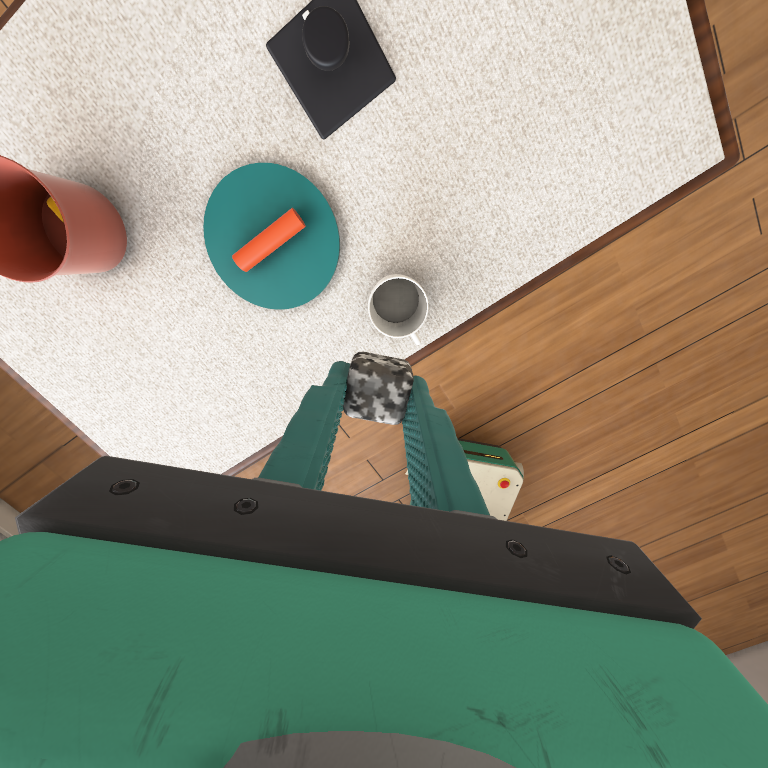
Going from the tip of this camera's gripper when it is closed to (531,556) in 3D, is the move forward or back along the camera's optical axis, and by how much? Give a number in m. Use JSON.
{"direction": "back", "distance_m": 0.137}

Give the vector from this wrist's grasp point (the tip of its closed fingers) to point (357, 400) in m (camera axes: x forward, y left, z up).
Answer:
(-0.029, 0.010, -0.008)

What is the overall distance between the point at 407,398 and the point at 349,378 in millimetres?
34

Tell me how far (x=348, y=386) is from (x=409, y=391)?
33 millimetres

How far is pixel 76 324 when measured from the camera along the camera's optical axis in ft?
1.61

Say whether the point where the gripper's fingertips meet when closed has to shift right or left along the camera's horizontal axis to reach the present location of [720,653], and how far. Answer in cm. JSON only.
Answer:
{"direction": "right", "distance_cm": 6.4}

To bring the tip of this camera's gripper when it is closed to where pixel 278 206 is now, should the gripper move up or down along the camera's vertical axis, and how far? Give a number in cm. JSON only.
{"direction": "up", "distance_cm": 23.1}

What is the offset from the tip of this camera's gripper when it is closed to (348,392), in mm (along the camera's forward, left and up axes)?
(-29, 15, -3)

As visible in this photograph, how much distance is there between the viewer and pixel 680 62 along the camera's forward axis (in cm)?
38.3

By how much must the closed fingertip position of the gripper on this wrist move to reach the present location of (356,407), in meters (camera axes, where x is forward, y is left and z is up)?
(-0.028, 0.010, -0.011)

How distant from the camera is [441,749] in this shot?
0.117 feet

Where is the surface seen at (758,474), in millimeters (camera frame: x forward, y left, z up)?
(1483, -1685, -407)

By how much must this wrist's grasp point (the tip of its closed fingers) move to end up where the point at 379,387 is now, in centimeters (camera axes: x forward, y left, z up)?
(-3.2, -0.2, 0.0)

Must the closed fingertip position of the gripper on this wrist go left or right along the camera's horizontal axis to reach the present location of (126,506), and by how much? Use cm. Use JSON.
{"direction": "left", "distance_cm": 4.4}

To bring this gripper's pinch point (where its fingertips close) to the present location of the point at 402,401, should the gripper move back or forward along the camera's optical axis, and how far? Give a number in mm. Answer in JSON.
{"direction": "back", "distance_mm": 28}

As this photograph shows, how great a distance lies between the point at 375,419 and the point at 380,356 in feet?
0.12

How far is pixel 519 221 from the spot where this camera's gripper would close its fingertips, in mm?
371

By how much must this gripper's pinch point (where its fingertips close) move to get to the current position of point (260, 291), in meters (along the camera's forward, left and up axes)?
(0.256, 0.169, 0.132)

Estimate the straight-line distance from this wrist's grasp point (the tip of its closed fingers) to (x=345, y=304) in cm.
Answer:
30.1

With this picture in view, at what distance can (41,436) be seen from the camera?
1406 millimetres
